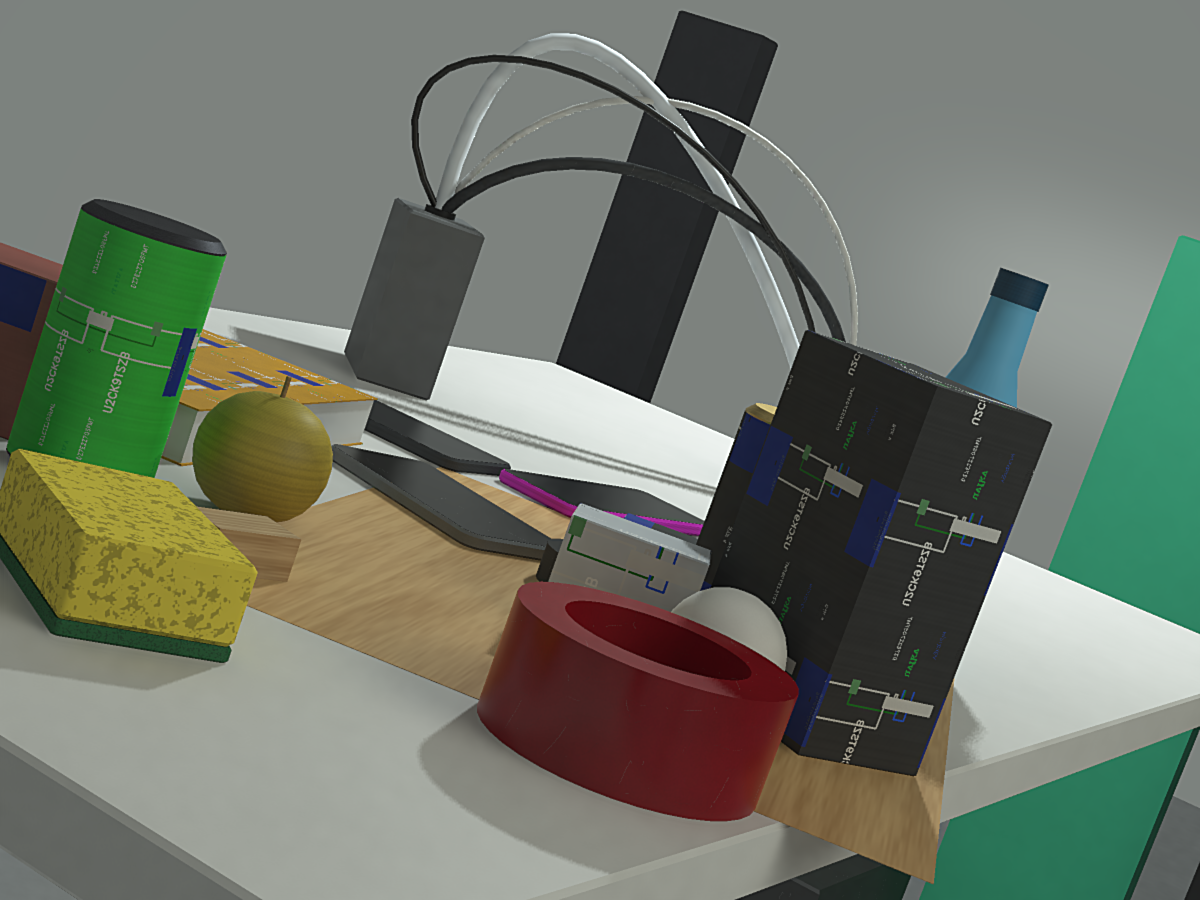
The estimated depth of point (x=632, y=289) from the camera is 3.9 meters.
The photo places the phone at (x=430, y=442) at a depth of 1.3 meters.
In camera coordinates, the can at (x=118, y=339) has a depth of 0.9 meters.
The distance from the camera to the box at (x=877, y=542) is 0.8 meters.
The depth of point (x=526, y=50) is 1.5 meters.
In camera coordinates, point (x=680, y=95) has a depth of 3.8 meters.
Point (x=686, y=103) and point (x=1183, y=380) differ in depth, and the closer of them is point (x=686, y=103).
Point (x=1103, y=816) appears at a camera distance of 3.0 meters.
